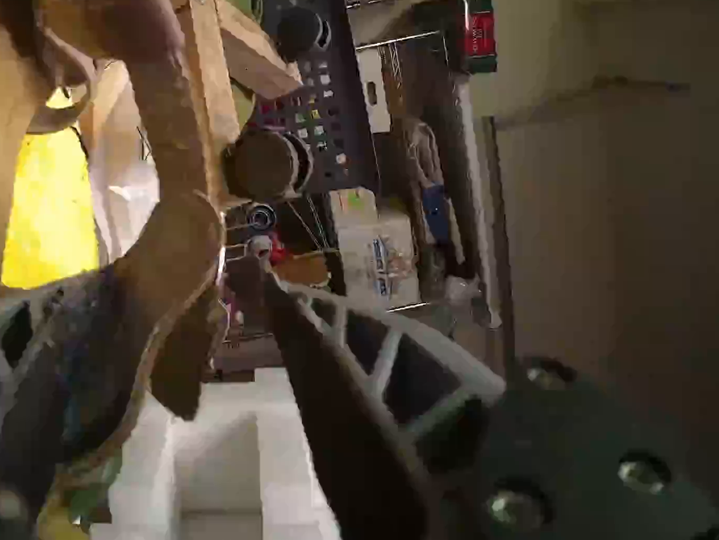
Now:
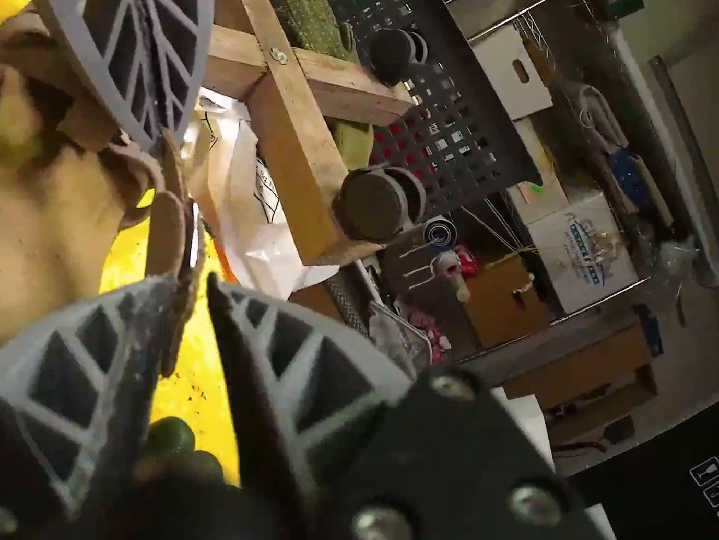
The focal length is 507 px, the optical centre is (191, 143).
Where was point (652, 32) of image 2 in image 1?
[496, 95]
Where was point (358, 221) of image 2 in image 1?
[246, 177]
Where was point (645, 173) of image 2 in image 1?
[450, 213]
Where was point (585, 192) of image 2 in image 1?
[394, 214]
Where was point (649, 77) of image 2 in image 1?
[478, 132]
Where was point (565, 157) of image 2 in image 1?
[386, 179]
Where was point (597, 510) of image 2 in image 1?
hidden
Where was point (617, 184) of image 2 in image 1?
[424, 215]
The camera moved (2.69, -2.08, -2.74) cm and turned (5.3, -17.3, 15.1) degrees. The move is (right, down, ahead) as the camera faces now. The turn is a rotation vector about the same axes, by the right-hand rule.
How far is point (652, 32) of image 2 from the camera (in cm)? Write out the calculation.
Same point in image 1: (496, 95)
Lens distortion: too large to triangulate
Depth by eye ≈ 188.4 cm
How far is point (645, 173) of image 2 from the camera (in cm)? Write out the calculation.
Same point in image 1: (450, 213)
Lens distortion: too large to triangulate
Depth by eye ≈ 173.3 cm
